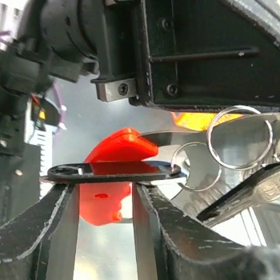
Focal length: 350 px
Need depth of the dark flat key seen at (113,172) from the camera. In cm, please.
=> approx. 13.1 centimeters
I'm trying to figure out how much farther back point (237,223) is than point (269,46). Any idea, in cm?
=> approx. 59.5 centimeters
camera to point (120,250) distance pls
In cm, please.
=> approx. 53.9 centimeters
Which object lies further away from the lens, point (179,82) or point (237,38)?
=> point (179,82)
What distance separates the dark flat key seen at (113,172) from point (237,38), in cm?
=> approx. 7.1 centimeters
